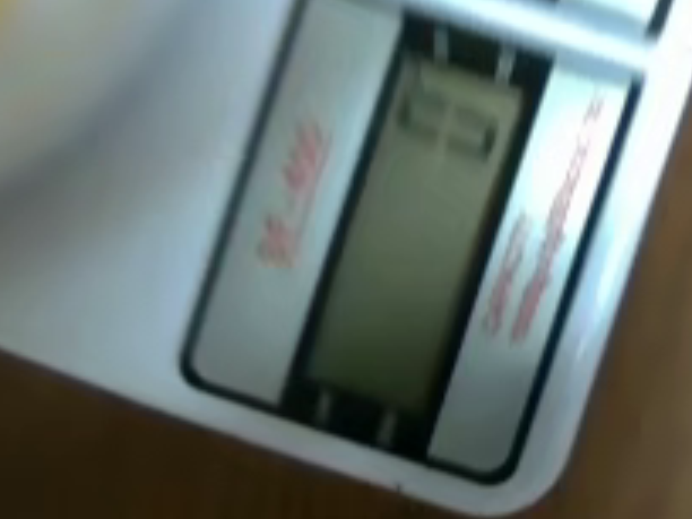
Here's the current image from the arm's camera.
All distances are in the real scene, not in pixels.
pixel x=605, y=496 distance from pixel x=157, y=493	3.1 in
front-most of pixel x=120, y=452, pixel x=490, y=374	pixel x=490, y=374
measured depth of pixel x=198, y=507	8.0 in
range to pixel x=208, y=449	8.0 in
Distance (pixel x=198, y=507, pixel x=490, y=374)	2.5 in
